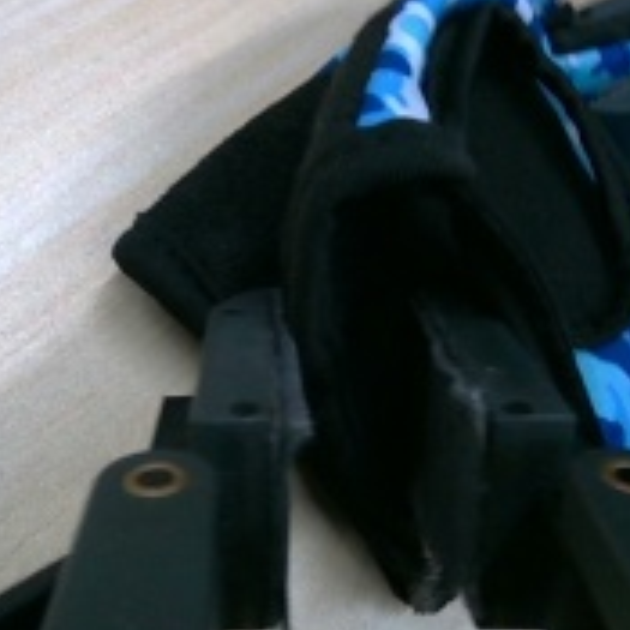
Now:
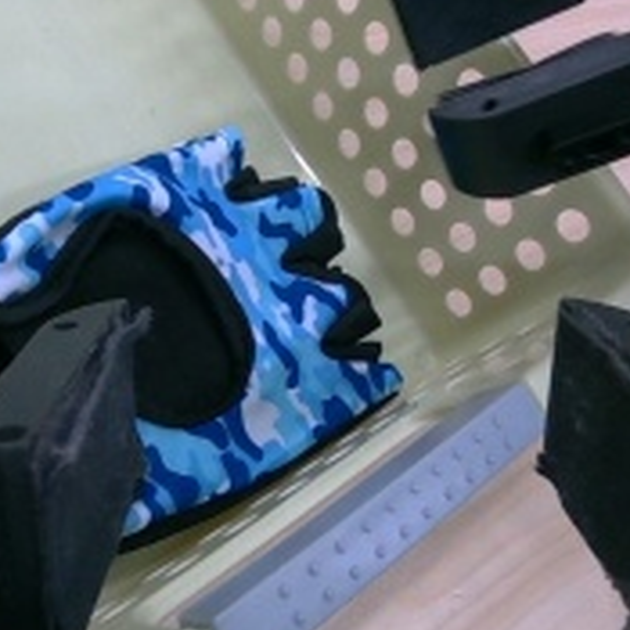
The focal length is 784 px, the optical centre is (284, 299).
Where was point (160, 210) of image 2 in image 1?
moved
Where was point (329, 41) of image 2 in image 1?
out of view
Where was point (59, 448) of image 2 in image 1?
on the gripper
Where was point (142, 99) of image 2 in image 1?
out of view
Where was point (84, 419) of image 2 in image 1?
on the gripper
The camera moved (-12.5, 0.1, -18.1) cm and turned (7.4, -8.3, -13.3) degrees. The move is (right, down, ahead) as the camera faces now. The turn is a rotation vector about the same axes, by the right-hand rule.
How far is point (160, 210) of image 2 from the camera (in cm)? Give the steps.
In image 1: it moved, so can't triangulate
Estimated depth ≈ 18.8 cm
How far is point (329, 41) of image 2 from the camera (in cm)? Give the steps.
In image 1: out of view, so can't triangulate
Estimated depth ≈ 23.4 cm
